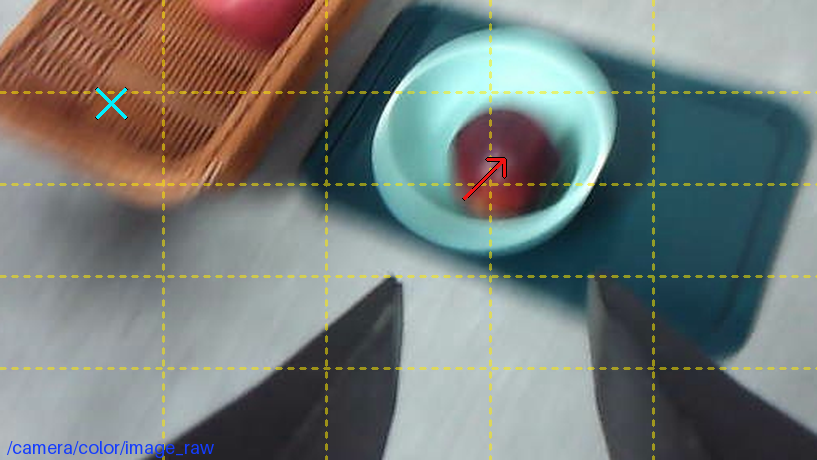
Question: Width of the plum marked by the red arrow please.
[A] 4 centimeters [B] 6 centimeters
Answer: [B]

